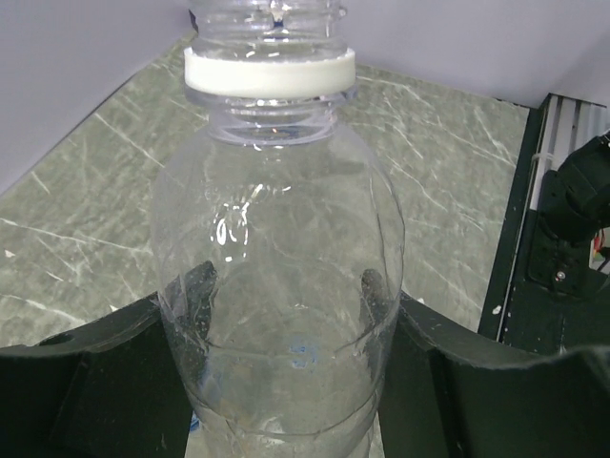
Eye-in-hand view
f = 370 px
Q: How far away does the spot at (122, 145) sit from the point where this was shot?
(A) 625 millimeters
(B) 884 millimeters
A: A
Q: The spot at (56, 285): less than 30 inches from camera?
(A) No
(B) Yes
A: B
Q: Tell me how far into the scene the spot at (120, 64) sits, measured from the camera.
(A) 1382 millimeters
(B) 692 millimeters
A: B
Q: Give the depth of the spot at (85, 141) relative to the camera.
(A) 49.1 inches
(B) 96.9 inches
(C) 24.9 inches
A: C
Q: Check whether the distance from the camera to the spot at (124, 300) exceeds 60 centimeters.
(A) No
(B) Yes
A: A
